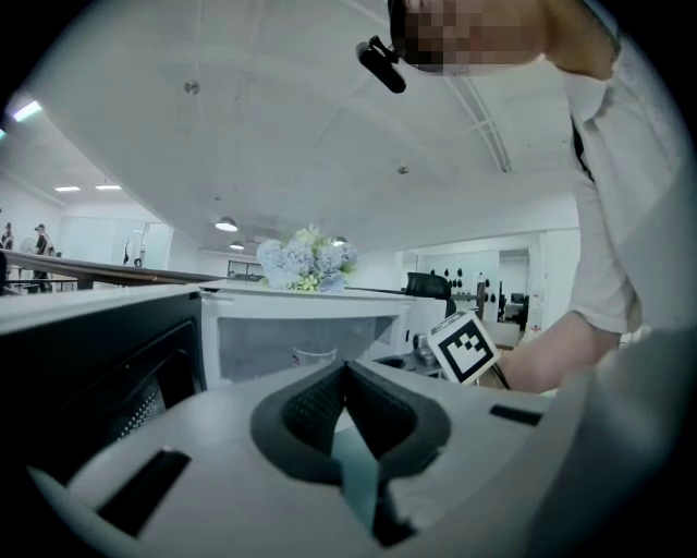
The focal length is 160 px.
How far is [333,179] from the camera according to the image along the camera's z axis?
3.695 m

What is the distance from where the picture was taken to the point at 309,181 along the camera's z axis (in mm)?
3760

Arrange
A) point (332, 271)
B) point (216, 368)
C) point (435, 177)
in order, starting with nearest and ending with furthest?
point (216, 368), point (332, 271), point (435, 177)

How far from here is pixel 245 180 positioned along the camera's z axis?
3.308 metres

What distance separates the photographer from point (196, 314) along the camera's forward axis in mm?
113

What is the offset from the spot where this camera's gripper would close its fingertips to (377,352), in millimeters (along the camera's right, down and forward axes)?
(52, 101, 211)

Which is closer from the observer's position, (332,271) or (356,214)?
(332,271)

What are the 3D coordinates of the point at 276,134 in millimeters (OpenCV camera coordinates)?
(-1338, -2669, 2319)

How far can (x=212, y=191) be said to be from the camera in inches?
127.41

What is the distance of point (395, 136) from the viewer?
7.795 ft

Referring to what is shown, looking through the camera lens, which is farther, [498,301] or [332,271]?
[498,301]

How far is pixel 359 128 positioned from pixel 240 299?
11.239 ft

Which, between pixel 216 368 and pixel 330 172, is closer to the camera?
pixel 216 368

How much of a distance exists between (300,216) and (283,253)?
222.43 inches

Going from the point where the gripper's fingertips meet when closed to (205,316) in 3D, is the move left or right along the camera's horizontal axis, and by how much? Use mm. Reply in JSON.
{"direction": "left", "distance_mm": 150}

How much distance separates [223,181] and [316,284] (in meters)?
4.774

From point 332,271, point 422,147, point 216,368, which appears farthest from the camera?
point 422,147

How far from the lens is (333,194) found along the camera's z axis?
4286 millimetres

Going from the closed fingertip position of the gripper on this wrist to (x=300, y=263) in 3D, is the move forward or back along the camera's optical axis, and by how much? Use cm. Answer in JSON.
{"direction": "forward", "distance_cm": 10.3}

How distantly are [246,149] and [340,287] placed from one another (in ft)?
13.086

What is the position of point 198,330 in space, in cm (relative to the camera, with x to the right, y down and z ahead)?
(-14.1, 5.0, 11.9)

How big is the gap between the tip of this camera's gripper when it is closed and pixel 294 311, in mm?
102

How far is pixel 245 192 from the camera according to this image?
372.2 centimetres

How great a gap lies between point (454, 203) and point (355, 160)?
2.469m

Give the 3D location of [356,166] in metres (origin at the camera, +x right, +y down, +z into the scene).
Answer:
(0.187, -2.511, 3.254)

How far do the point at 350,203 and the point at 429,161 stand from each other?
247.7cm

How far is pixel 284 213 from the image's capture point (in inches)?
196.76
